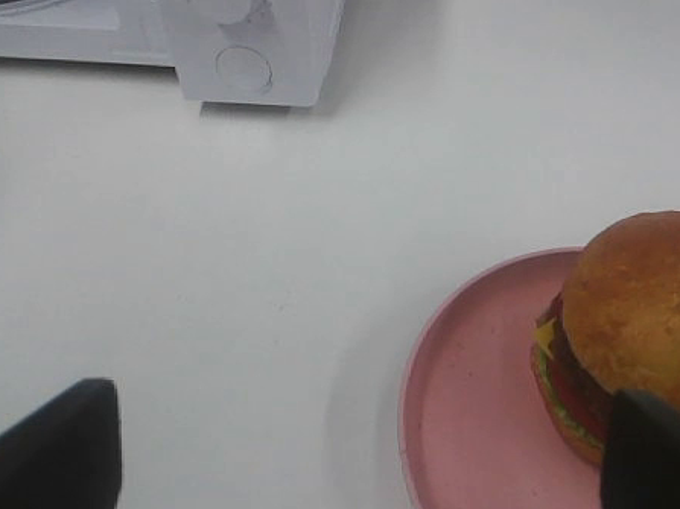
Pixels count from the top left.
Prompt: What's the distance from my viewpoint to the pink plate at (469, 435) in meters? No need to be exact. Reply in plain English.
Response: From the viewpoint of this photo, the pink plate at (469, 435) is 0.35 m away.

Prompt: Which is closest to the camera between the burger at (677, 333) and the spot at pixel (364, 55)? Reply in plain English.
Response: Comparing the burger at (677, 333) with the spot at pixel (364, 55), the nearer to the camera is the burger at (677, 333).

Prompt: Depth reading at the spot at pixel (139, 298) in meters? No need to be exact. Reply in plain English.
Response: In this image, the depth of the spot at pixel (139, 298) is roughly 0.42 m.

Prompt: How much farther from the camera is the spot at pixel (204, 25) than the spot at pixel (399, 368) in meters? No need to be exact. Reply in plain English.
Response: Relative to the spot at pixel (399, 368), the spot at pixel (204, 25) is further back by 0.08 m.

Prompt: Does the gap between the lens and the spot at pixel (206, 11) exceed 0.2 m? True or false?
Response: True

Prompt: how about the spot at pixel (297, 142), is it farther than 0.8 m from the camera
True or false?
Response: False

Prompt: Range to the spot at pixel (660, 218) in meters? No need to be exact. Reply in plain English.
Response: From the viewpoint of this photo, the spot at pixel (660, 218) is 0.31 m away.

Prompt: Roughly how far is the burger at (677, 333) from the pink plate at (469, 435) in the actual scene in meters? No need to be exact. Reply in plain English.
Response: The 3D distance between the burger at (677, 333) and the pink plate at (469, 435) comes to 0.11 m.

